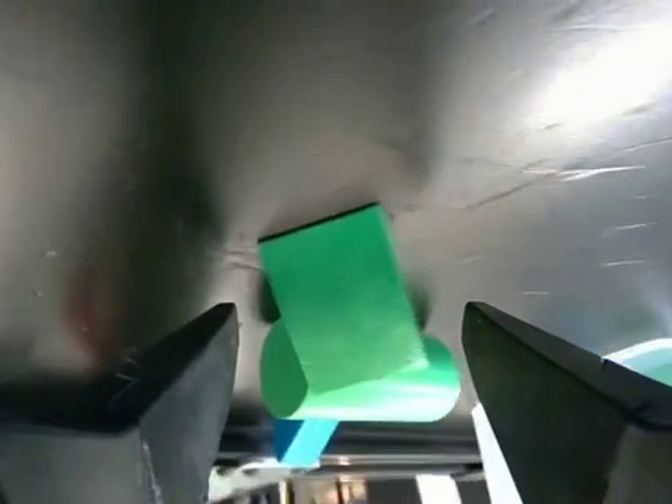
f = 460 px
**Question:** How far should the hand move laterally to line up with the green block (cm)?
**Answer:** left 0.3

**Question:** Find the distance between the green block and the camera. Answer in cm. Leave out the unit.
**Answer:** 10.7

